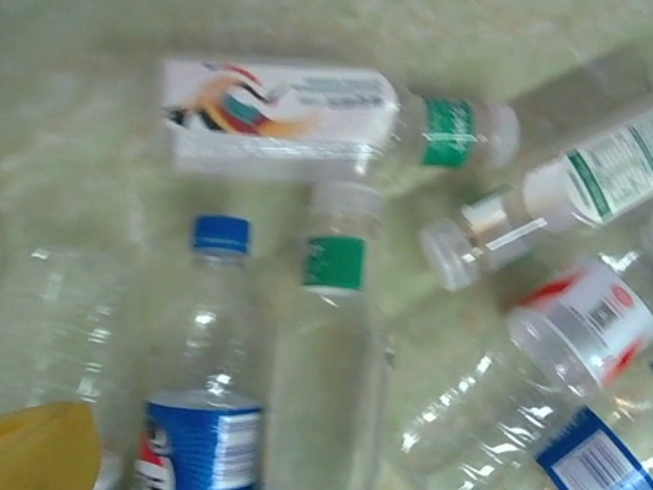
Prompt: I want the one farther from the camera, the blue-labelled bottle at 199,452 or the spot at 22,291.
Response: the spot at 22,291

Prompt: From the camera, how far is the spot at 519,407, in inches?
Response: around 13.6 in

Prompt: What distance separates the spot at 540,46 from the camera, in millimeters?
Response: around 374 mm

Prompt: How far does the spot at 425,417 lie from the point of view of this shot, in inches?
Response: around 13.4 in

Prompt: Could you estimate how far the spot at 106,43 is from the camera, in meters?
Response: around 0.356 m

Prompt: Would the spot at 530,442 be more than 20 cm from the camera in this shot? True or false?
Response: true

